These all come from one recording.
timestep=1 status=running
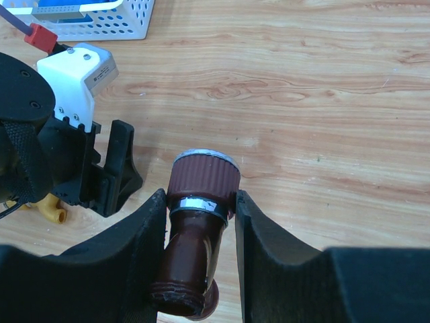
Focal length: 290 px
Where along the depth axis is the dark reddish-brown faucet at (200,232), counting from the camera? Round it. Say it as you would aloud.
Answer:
Five inches
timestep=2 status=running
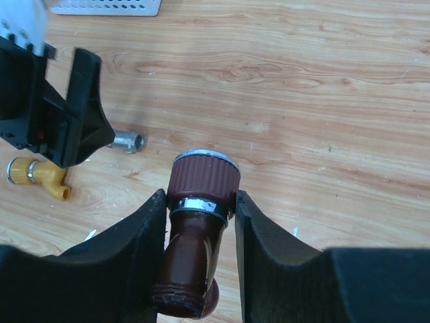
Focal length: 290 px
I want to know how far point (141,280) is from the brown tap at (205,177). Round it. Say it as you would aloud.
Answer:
Two inches
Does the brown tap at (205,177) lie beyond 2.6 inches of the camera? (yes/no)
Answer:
Yes
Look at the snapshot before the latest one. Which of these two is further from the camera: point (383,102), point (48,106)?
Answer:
Point (383,102)
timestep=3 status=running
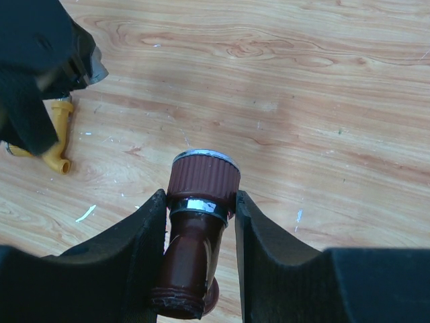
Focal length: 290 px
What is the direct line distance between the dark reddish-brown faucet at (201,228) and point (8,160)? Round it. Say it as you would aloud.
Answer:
Sixteen inches
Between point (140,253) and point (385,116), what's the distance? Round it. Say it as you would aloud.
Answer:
Thirteen inches
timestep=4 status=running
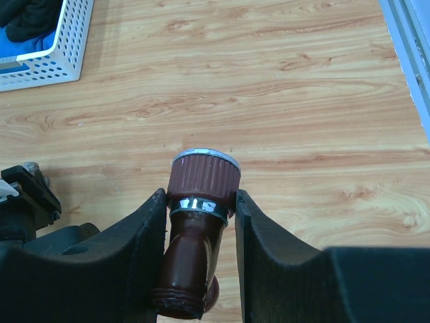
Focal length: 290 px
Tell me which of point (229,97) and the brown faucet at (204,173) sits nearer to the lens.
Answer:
The brown faucet at (204,173)
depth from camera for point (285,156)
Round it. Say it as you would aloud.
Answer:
Sixteen inches
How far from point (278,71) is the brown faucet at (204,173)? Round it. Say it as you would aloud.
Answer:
Fifteen inches
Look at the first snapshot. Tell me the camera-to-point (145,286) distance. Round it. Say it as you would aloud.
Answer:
Four inches
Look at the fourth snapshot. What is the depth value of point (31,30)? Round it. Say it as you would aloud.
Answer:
Twenty-one inches
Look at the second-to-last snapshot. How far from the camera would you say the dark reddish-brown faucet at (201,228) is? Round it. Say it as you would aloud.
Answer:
Five inches
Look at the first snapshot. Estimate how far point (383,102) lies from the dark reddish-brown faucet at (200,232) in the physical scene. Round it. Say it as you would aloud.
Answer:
Thirteen inches
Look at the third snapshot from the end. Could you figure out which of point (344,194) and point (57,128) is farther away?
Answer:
Point (344,194)
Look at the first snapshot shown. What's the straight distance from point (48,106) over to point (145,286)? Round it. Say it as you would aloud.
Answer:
Six inches
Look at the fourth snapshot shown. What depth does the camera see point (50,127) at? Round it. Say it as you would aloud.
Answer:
Nineteen inches
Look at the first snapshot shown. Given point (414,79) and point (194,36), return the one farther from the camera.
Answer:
Point (194,36)
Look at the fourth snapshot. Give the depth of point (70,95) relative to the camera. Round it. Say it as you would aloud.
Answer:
Twenty inches
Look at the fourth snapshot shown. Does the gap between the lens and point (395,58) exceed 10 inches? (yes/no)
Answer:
Yes
